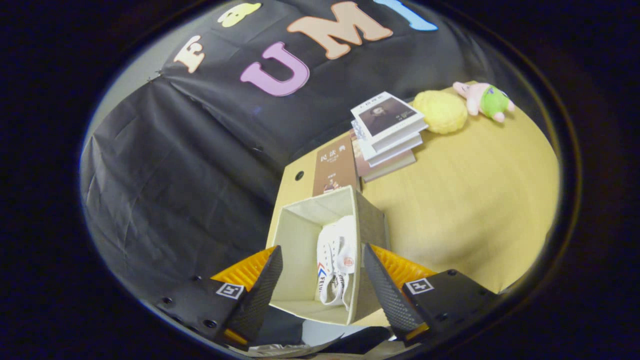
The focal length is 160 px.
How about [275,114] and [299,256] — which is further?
[275,114]

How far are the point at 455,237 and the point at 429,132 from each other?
370mm

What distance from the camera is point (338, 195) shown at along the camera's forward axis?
1.016 ft

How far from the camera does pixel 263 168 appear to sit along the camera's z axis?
99.5cm

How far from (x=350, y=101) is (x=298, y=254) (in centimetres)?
81.6

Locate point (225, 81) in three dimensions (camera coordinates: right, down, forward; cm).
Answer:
(-57.4, -70.1, 62.4)

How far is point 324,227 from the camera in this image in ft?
1.462

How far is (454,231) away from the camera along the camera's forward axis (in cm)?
25.3

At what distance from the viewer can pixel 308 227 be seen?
425 mm

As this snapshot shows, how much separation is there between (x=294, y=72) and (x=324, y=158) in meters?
0.545

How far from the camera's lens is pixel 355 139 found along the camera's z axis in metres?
0.585

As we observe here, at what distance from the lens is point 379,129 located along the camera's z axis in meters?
0.409

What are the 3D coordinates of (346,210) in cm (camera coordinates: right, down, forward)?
(5.1, 6.1, 35.9)

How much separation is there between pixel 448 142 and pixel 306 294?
61.6 cm

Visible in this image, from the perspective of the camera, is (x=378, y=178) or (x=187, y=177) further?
(x=187, y=177)

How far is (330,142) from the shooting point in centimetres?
75.3

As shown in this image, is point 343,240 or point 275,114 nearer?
point 343,240

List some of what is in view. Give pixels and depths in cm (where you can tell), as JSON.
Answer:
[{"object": "table", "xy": [465, 200]}, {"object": "box", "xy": [305, 235], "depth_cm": 40.8}]
